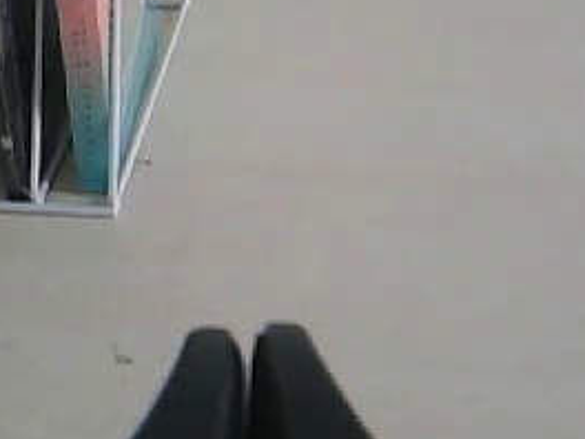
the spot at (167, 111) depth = 20.4 in
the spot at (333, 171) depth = 18.8 in
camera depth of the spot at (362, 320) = 15.9 in
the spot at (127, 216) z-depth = 17.9 in
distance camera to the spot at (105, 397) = 14.8 in
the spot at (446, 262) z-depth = 16.9 in
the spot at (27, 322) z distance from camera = 15.9 in
